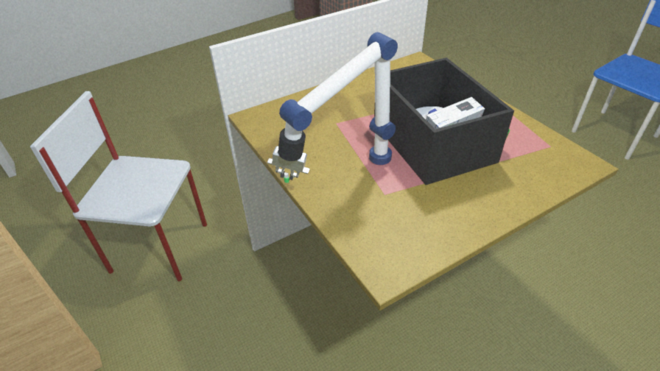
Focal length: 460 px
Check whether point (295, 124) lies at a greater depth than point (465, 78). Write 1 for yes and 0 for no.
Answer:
0
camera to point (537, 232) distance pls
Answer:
2.5 metres
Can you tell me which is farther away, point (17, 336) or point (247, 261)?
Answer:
point (247, 261)
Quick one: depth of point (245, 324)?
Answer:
2.2 metres
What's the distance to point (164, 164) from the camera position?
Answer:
2.3 metres
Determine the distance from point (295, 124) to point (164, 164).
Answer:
1.4 metres
